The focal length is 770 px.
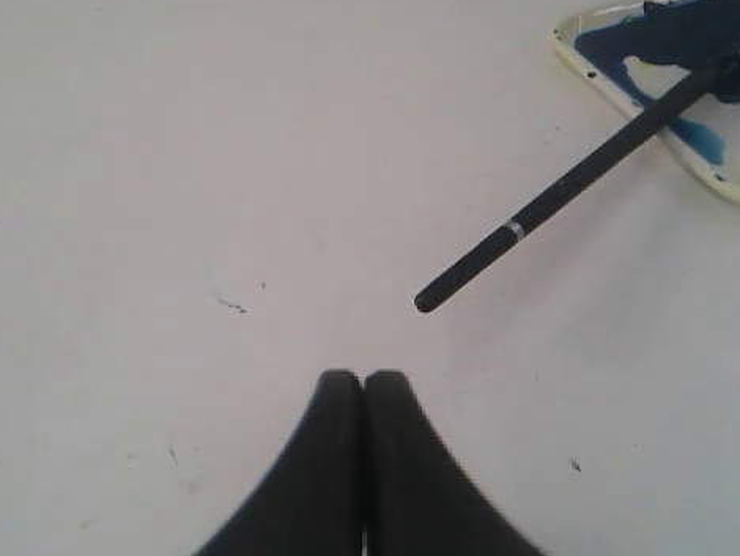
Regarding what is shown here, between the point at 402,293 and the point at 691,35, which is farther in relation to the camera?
the point at 691,35

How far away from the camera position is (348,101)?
43.6cm

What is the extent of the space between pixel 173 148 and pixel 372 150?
0.109m

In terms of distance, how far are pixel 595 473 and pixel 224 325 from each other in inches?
6.12

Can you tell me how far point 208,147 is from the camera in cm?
41.5

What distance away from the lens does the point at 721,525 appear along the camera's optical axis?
0.259 meters

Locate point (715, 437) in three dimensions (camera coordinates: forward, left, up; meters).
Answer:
(0.281, -0.120, -0.055)

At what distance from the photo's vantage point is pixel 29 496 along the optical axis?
279mm

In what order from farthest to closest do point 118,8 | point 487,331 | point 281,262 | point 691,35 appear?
1. point 118,8
2. point 691,35
3. point 281,262
4. point 487,331

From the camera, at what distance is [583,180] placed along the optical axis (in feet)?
1.100

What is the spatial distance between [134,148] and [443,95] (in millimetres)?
174

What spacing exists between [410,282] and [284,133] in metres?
0.132

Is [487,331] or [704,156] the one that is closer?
[487,331]

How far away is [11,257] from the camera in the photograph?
0.365 metres

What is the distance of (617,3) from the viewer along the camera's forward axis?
0.479 m

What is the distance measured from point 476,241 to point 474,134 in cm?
8.1

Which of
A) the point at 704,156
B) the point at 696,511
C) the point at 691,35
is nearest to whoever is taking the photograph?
the point at 696,511

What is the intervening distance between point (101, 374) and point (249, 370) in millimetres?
60

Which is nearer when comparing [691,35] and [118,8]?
[691,35]

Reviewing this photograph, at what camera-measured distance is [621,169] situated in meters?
0.380

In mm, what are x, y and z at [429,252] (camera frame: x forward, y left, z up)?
(349, -27, 11)

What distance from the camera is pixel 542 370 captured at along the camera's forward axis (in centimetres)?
30.6

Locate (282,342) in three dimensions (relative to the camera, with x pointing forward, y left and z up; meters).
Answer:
(0.321, 0.036, -0.026)
